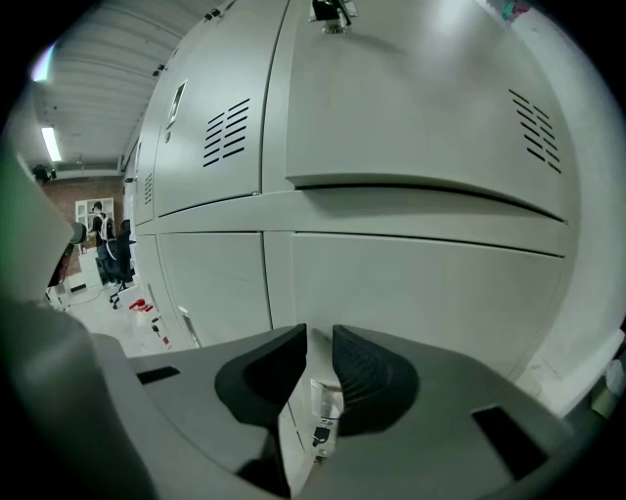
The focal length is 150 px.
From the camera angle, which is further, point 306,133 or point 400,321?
point 400,321

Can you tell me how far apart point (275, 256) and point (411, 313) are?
0.121 m

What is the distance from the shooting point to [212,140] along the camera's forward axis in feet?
0.391

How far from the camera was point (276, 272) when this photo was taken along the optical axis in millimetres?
122

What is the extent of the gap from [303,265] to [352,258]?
3.7cm

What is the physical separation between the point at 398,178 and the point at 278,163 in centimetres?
8.5

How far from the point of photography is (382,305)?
0.107 m

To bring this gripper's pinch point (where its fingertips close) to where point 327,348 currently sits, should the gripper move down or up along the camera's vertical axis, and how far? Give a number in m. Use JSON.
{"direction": "down", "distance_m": 0.037}

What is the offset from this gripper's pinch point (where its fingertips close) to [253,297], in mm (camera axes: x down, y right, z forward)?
(-8, -53, 32)

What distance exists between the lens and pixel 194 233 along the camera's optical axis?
0.507 ft

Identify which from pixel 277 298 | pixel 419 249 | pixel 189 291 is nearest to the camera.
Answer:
pixel 419 249

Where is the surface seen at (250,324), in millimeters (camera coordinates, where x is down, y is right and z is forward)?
(82, -72, 152)

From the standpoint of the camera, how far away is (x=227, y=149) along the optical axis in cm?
11.5

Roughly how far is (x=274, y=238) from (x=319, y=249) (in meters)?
0.039

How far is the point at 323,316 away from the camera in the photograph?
0.122 m

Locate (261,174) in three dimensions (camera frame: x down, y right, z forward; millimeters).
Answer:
(-64, -43, 108)

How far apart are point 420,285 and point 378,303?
3.6 centimetres

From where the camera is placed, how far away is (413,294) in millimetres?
100

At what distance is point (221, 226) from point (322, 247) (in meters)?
0.106

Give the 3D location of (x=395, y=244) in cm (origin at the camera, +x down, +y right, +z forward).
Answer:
(-0.6, 5.9, 10.0)

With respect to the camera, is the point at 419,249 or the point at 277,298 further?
the point at 277,298

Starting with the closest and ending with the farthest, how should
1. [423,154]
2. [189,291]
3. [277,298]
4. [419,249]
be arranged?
1. [423,154]
2. [419,249]
3. [277,298]
4. [189,291]

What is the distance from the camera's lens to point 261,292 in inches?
5.23

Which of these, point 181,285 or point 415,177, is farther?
point 181,285

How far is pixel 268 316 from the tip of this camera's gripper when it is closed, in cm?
5.1

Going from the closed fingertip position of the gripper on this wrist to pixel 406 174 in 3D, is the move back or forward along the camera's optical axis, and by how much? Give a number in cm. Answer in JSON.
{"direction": "back", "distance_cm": 3.9}

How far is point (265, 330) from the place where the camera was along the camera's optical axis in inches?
5.72
